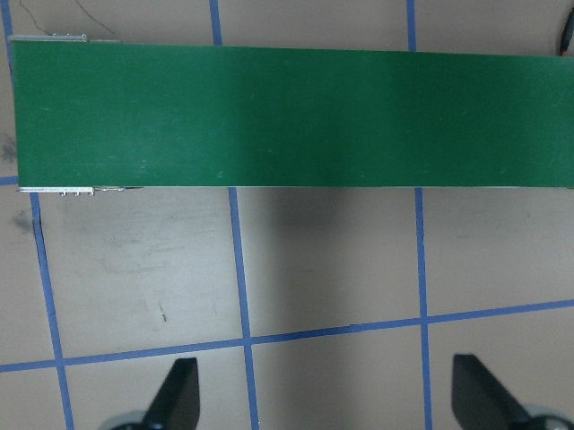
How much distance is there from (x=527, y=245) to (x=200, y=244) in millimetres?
443

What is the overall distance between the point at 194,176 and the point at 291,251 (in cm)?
16.6

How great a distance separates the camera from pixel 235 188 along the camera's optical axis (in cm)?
52.8

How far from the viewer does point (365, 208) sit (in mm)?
545

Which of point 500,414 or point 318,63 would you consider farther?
point 318,63

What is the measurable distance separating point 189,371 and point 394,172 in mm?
381

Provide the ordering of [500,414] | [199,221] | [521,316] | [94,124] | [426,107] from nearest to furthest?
[500,414], [94,124], [426,107], [199,221], [521,316]

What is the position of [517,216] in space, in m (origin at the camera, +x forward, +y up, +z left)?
(0.564, -0.003, -0.309)

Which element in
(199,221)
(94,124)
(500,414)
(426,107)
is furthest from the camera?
(199,221)

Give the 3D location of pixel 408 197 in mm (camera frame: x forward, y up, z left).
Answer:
(548, 22, -155)

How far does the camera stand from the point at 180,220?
1.728 ft

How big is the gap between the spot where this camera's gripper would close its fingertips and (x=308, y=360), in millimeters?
424

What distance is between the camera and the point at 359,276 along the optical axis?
554mm

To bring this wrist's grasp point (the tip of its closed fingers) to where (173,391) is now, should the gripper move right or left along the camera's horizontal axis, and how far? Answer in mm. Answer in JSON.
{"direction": "left", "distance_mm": 46}

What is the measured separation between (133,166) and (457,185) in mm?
363

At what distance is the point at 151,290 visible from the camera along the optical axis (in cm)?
53.3

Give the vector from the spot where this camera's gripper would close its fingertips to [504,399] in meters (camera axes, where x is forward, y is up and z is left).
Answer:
(-0.046, 0.007, -0.047)

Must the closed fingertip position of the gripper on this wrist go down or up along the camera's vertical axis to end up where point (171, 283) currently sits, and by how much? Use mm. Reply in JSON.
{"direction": "down", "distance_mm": 31}

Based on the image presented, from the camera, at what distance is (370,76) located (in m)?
0.459

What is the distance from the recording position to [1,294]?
1.698ft

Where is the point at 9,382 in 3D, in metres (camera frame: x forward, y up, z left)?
(0.530, -0.218, 0.362)

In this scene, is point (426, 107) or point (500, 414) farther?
point (426, 107)

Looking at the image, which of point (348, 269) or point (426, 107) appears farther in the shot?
point (348, 269)

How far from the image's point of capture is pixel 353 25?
0.518 m

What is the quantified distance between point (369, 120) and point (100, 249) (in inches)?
14.35

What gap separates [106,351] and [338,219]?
1.137 feet

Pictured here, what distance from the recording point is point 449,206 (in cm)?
55.4
